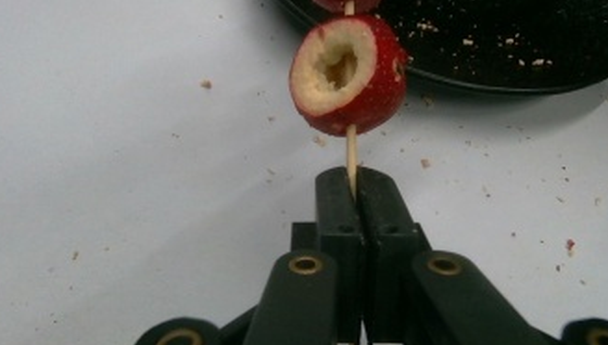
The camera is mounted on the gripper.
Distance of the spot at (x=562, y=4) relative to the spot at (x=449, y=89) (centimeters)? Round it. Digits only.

10

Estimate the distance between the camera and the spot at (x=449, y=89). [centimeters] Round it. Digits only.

19

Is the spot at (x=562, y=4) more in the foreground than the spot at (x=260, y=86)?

no

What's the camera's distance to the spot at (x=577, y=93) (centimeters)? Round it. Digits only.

20

